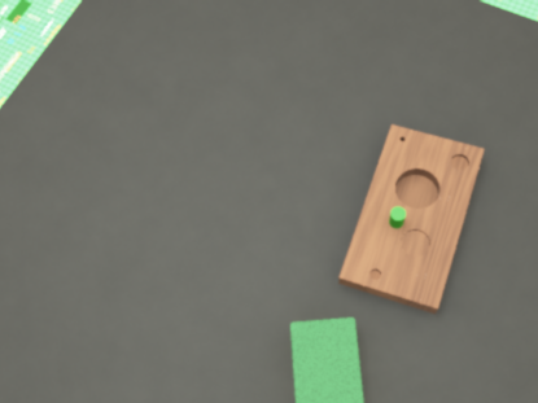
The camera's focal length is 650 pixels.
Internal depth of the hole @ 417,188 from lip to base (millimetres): 17
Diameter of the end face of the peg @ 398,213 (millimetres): 18
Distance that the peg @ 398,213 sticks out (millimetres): 25
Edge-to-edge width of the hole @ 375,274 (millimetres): 13
